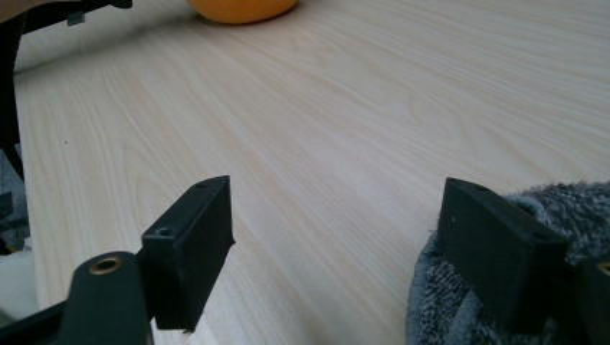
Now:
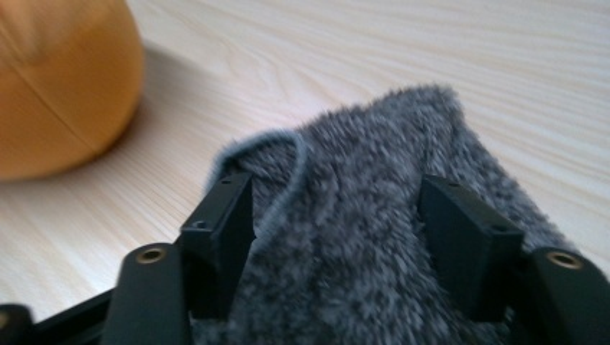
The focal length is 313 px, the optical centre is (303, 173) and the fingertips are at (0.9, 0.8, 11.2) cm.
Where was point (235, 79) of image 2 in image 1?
[415, 124]
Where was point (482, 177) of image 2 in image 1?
out of view
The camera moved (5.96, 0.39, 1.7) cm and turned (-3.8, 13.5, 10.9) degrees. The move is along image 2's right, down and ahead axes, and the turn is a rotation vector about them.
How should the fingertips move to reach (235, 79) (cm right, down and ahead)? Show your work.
In image 1: (415, 124)
Lens distortion: small
Without the rotation = (415, 124) rotated by (3.8, -13.5, -10.9) degrees = (326, 93)
Disparity in x = 326 - 235 = 91 px
Pixels from centre = 326 - 303 = 23 px
Depth = (focal length × move right - pixels from centre × move ahead) / disparity = (313 × 5.96 - 23 × 1.7) / 91 = (1865.48 - 39.1) / 91 = 1826.38 / 91 = 20.1 cm
Right of the camera = (x - centre x) × depth / focal length = (235 - 303) × 20.1 / 313 = -4.4 cm
Down from the camera = (y - centre y) × depth / focal length = (79 - 173) × 20.1 / 313 = -6.0 cm
Offset = (right, down, depth) - fingertips = (-4.4, -6.0, 20.1) - (0.9, 0.8, 11.2) = (-5.3, -6.8, 8.9) cm
Between the fingers? no
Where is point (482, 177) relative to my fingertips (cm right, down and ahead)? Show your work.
In image 1: out of view, so can't triangulate
Estimated depth ≈ 11.0 cm
Right of the camera = (x - centre x) × depth / focal length = (482 - 303) × 11.0 / 313 = 6.3 cm
Down from the camera = (y - centre y) × depth / focal length = (177 - 173) × 11.0 / 313 = 0.1 cm
Offset = (right, down, depth) - fingertips = (6.3, 0.1, 11.0) - (0.9, 0.8, 11.2) = (5.4, -0.7, -0.2) cm
Between the fingers? no
